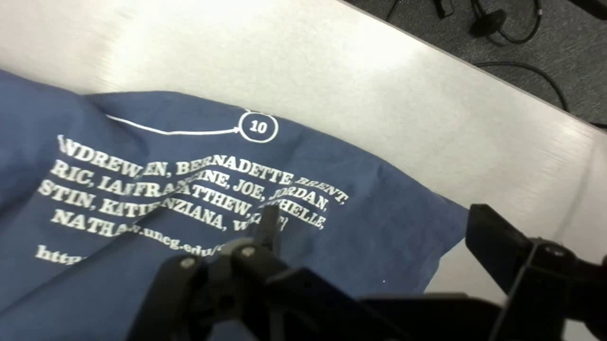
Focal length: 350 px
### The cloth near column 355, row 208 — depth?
0.295 m

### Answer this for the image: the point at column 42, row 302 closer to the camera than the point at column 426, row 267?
yes

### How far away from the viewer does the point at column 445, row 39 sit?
0.951 m

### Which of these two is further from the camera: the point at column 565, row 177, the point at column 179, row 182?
the point at column 565, row 177

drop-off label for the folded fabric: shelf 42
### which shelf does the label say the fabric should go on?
the label says it should go on shelf 42.

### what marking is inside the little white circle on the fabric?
the number 10

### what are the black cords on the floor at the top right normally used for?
carrying power or data

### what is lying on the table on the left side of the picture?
it's a dark blue piece of fabric, maybe a shirt, with white printing on it.

